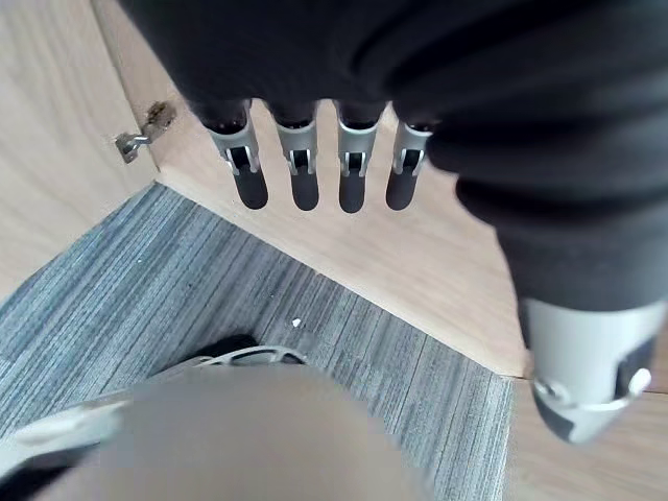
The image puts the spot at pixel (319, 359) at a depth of 616 mm.
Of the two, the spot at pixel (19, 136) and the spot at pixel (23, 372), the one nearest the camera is the spot at pixel (19, 136).
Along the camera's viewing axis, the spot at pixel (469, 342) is 668 mm out.
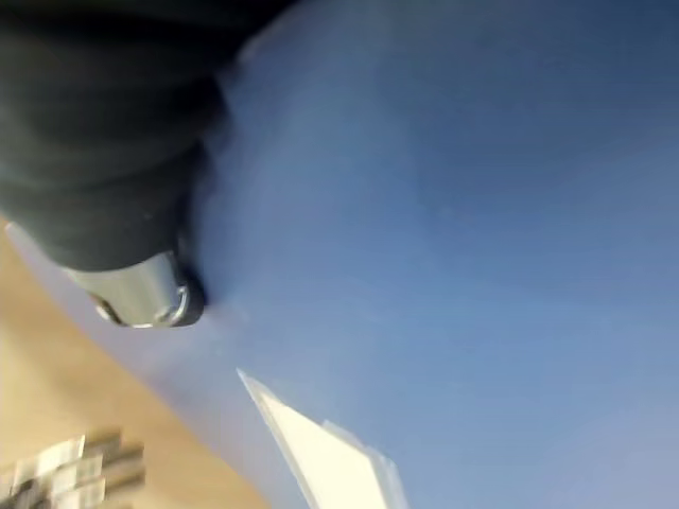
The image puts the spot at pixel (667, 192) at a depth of 97 mm.
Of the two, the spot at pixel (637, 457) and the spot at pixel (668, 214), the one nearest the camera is the spot at pixel (668, 214).
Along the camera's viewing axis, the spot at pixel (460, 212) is 131 mm out.
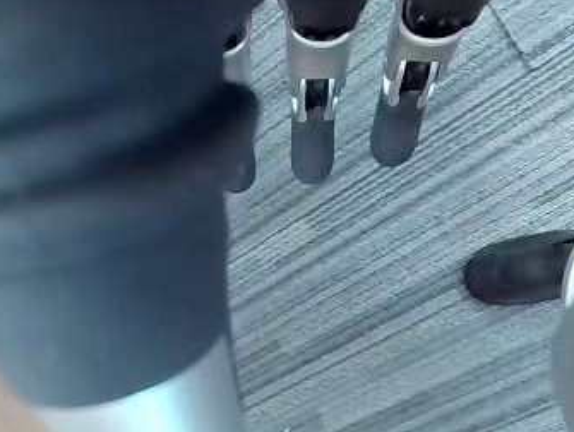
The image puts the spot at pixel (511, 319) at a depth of 553 mm.
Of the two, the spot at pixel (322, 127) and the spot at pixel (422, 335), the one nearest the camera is the spot at pixel (322, 127).
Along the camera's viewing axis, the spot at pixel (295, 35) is 130 mm out.
